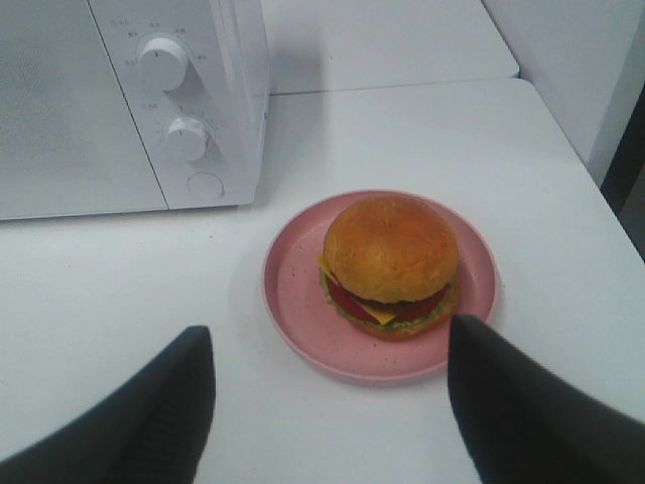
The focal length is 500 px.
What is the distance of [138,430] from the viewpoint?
76 millimetres

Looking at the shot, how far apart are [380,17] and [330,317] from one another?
0.623 m

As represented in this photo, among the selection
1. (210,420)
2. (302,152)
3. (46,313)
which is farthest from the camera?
(302,152)

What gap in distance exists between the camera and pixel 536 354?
1.367 feet

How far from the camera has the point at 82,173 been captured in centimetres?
49.5

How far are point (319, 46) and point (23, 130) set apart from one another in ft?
1.594

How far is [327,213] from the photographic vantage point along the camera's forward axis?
0.507 metres

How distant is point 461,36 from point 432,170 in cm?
34.2

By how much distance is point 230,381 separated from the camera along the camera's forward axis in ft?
1.360

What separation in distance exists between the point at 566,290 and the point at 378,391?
0.198 metres

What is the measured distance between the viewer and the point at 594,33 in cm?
54.7

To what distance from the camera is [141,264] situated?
507 millimetres

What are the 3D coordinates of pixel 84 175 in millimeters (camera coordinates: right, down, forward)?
(-233, -47, 497)

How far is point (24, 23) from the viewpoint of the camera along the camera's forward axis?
0.389m

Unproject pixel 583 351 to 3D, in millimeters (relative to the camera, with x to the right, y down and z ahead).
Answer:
(212, 104, 416)

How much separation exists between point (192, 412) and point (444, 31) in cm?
83.5

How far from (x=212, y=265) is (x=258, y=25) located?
1.034 ft

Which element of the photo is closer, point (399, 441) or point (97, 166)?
point (399, 441)

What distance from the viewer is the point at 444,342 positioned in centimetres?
41.0

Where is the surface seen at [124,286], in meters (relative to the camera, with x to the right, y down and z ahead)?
(-0.192, 0.061, 0.489)

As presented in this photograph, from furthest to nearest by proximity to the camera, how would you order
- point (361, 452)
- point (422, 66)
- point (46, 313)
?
point (422, 66) → point (46, 313) → point (361, 452)

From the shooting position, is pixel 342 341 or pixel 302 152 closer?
pixel 342 341

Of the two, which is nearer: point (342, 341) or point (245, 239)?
point (342, 341)
